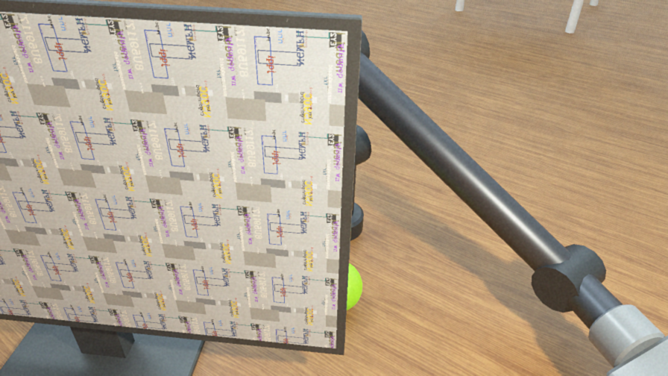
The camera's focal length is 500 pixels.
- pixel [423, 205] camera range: 33.9 in
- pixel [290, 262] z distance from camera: 18.0 in
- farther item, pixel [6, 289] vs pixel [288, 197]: Pixel [6, 289]
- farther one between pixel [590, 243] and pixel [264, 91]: Pixel [590, 243]
